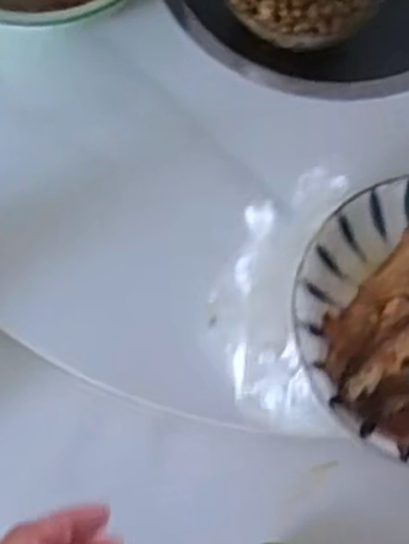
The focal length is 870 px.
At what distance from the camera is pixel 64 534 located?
41.9cm

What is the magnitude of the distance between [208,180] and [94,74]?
4.49 inches

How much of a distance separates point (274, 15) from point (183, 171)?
125mm

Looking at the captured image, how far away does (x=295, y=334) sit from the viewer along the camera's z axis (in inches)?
19.35

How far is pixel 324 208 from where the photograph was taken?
1.707ft

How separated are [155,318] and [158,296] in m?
0.01

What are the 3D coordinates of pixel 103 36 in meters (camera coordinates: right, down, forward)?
(-0.071, -0.167, 0.629)

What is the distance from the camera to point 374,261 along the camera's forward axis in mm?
541

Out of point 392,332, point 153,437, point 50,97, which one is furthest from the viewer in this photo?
point 50,97

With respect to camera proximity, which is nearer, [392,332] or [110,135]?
[392,332]

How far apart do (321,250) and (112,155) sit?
0.17 meters

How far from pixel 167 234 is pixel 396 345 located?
0.18 m

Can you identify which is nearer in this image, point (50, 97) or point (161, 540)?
point (161, 540)

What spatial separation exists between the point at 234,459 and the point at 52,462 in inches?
4.45

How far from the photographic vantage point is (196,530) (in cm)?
53.9

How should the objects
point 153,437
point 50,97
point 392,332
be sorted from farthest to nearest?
1. point 50,97
2. point 153,437
3. point 392,332

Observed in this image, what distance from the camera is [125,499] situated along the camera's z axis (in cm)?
53.8

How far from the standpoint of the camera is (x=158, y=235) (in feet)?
1.91

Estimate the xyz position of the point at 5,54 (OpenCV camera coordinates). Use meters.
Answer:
(-0.140, -0.153, 0.631)

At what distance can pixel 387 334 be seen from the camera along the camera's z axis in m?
0.49

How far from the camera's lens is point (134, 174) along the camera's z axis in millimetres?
591

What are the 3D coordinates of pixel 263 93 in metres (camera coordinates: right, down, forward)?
(0.042, -0.128, 0.621)
